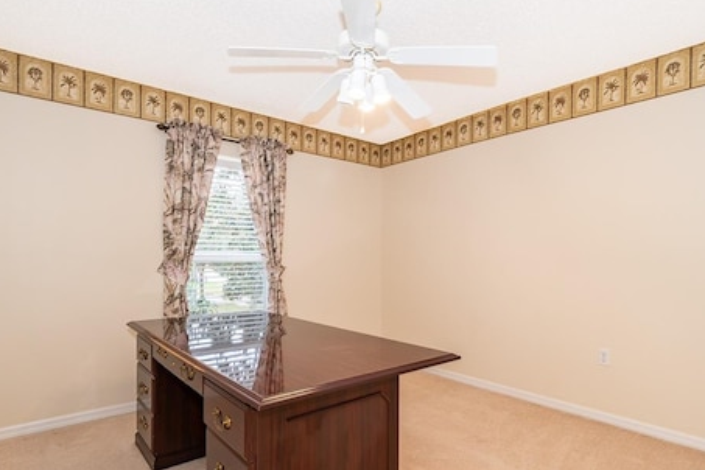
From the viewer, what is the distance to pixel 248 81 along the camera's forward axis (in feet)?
11.0

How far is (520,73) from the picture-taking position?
10.2 feet

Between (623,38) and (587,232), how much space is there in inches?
52.6

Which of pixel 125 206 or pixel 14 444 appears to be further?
pixel 125 206

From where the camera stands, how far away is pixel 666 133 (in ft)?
9.23

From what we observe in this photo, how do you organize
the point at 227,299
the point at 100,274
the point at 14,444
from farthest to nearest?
the point at 227,299 > the point at 100,274 > the point at 14,444

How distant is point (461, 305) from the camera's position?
13.4ft

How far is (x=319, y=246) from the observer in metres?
4.51

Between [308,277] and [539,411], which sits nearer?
[539,411]

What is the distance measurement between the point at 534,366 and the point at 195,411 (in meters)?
2.68

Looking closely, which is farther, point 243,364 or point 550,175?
point 550,175

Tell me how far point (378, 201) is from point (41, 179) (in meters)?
3.21

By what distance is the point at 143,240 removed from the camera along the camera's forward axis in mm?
3416

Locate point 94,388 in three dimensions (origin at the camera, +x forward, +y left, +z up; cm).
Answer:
(313, 193, -116)

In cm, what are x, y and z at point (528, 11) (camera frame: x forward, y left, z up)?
(232, -96, 121)

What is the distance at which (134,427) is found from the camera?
2.98 metres

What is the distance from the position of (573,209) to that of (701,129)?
36.1 inches

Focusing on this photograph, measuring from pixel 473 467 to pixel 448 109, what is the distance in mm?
2959

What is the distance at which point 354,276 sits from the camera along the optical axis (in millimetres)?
4767

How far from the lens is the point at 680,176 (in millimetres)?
2727

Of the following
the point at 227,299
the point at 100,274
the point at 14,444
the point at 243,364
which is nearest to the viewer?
the point at 243,364

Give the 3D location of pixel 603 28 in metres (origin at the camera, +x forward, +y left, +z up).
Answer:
(2.49, -1.48, 1.21)

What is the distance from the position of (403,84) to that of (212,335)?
1614 mm
